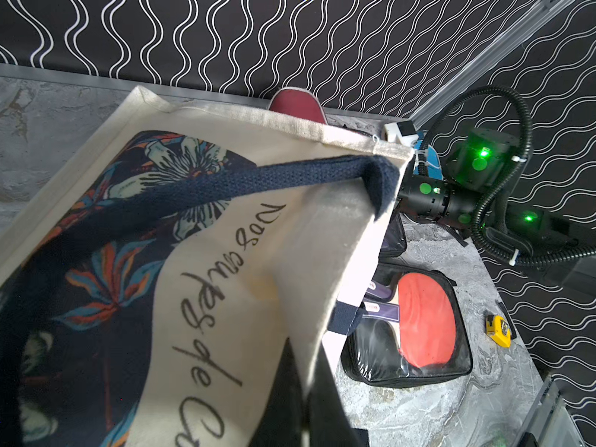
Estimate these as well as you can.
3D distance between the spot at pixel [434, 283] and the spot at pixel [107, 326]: 21.5 inches.
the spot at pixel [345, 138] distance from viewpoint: 7.2 inches.
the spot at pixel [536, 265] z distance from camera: 11.3 inches.
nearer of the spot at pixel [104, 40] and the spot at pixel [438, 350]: The spot at pixel [104, 40].
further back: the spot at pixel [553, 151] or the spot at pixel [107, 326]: The spot at pixel [553, 151].
